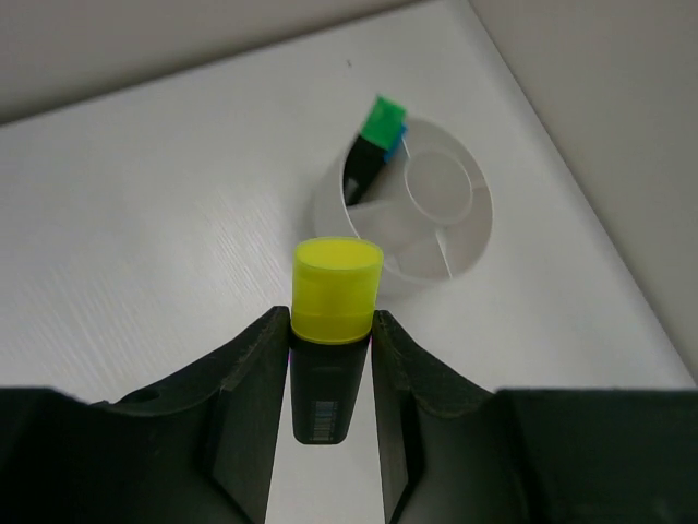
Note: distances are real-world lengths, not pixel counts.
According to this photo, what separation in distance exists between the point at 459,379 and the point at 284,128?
1.243ft

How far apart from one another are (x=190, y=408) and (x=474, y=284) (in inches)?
17.44

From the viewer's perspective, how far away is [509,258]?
501mm

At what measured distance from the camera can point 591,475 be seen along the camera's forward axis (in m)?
0.030

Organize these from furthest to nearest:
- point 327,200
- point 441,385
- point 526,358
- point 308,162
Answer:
point 526,358
point 308,162
point 327,200
point 441,385

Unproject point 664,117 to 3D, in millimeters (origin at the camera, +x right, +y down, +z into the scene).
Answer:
(353, -167, 465)

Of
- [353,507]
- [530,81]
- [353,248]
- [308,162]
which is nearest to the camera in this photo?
[353,248]

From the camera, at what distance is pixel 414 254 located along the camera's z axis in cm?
37.8

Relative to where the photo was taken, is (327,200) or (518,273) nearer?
(327,200)

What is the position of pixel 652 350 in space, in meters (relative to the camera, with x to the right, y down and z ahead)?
(0.416, 0.111, 0.569)

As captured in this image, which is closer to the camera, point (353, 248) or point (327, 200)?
point (353, 248)

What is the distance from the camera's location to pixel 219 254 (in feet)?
1.205

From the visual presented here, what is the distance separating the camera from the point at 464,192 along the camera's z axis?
340 millimetres

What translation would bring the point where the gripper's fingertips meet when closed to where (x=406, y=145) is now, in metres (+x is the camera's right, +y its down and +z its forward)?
(0.053, -0.112, 0.179)

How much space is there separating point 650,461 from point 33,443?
0.048m

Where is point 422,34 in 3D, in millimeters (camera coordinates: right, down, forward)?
(96, -290, 523)

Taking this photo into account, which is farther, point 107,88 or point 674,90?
point 674,90

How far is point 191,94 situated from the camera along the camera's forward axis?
38.9 cm

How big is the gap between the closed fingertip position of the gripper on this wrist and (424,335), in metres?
0.299

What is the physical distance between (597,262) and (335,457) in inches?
16.95

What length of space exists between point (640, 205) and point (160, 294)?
56.4 centimetres

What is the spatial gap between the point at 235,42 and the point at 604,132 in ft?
1.463

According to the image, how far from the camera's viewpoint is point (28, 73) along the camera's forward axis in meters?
0.317

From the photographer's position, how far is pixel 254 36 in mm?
431

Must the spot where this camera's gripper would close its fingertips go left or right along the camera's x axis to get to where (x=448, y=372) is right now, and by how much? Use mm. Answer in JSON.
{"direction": "right", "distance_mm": 27}

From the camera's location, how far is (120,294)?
1.082 feet

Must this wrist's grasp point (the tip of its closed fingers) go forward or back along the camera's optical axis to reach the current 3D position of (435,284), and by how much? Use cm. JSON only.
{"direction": "forward", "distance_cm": 19.9}
